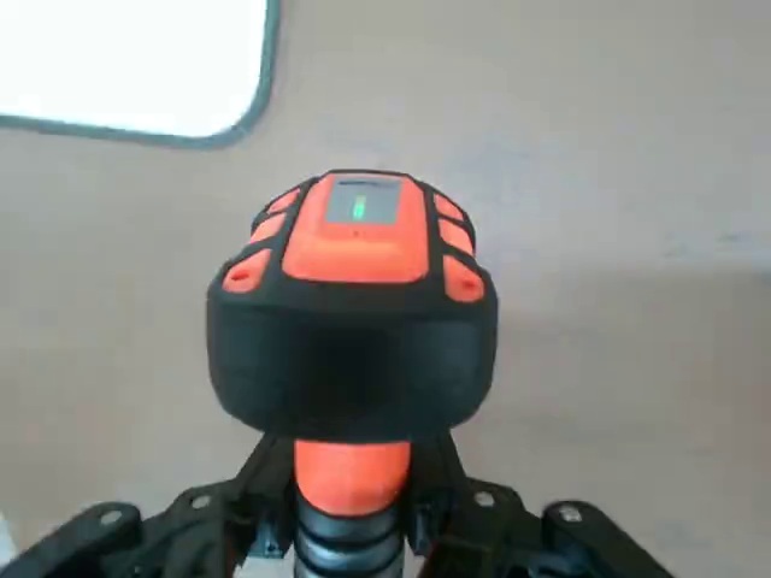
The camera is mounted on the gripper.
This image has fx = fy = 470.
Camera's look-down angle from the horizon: 85 degrees
